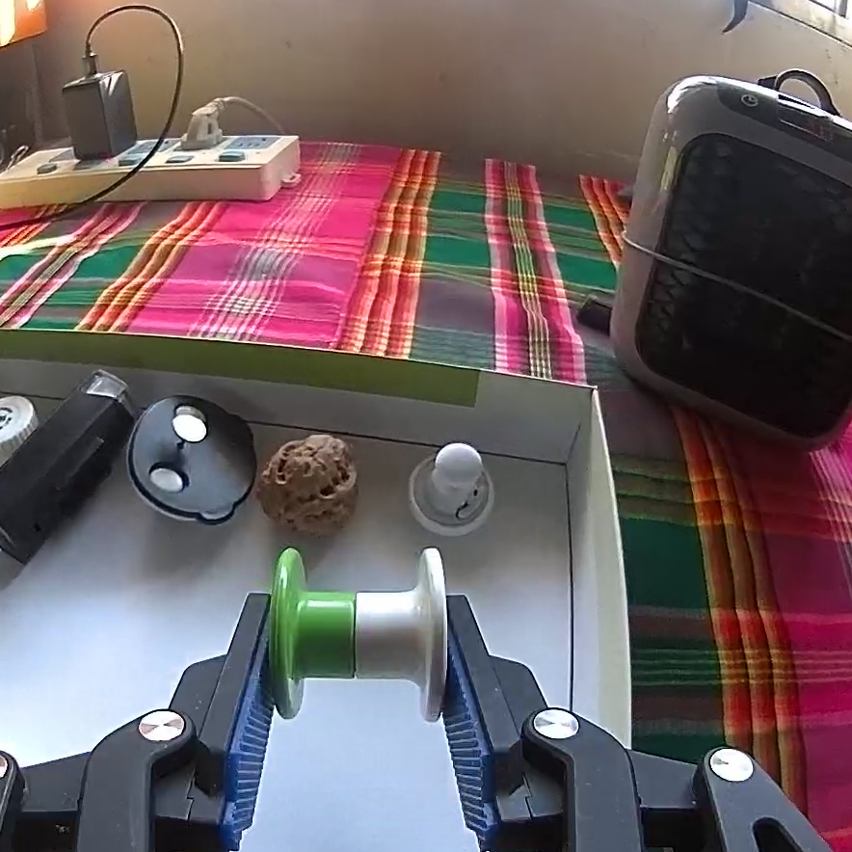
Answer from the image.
If the photo were cut along a vertical line running between the white cap at (9, 419) and the walnut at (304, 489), which piece would hold the walnut, the right or left one? Answer: Right
Looking from the camera, should the label 'the walnut is on the right of the white cap at (9, 419)' be rejected? Answer: No
